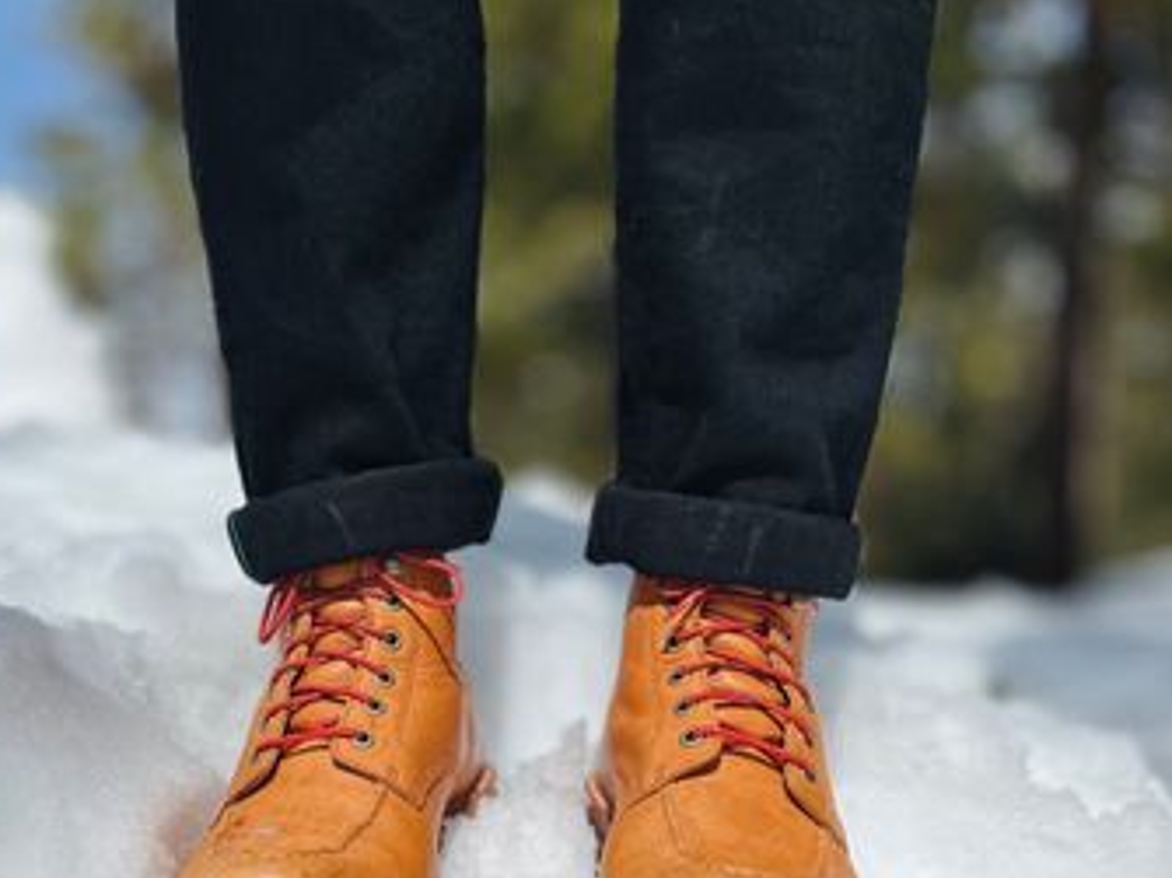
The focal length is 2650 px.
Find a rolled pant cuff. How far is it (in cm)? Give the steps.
Pixel: (725, 540)
Edge pixels: (592, 522), (858, 561)
Apparent size = √((858 - 592)² + (561 - 522)²) = 269 px
Physical size ≈ 11.8 cm
Distance from the camera = focal length × physical size / apparent size = 2650 × 11.8 / 269 = 116.2 cm
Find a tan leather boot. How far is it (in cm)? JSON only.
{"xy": [722, 816], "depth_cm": 111.5}
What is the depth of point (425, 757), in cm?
117.6
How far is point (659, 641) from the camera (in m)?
1.181
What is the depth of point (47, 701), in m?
1.146
